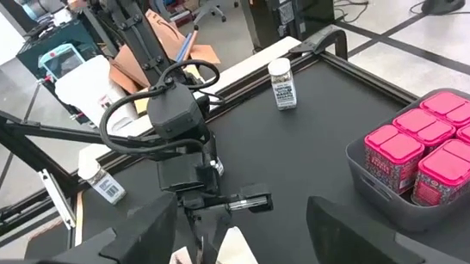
### Measure longest side of the white-capped jar at [279, 67]. Use cm.
11.4

### Work out how far the white-capped jar at [279, 67] is from the camera's viewpoint. Use cm.
58.1

### The white-capped jar at [279, 67] less wide than 3 centimeters? Return a boolean.
false

